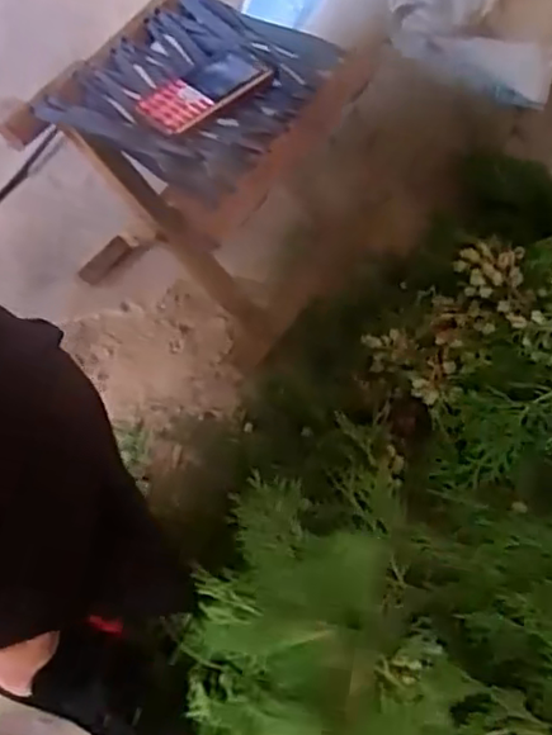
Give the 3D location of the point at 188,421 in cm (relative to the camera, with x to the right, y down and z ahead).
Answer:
(-8.5, 5.0, 78.2)

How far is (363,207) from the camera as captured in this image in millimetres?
851

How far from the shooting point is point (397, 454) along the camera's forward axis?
2.006 feet

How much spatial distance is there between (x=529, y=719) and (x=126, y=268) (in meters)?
0.600

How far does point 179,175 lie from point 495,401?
312 mm

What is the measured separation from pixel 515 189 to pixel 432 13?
236 millimetres

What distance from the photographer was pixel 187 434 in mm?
774

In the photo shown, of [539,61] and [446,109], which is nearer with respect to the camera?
[539,61]

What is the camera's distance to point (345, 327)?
719 millimetres

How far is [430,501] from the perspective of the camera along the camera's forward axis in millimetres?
565

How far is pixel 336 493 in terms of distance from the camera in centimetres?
58.8

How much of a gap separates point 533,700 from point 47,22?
114.8 centimetres

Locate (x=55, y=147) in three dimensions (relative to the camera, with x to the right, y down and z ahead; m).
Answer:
(-0.264, -0.273, 0.918)

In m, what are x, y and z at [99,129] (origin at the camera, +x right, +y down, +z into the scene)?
(-0.143, -0.200, 0.620)

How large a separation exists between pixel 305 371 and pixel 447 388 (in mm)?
141

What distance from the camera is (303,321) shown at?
30.06 inches

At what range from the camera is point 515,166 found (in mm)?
851

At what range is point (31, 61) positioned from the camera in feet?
3.793

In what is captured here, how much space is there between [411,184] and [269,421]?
32.9 cm
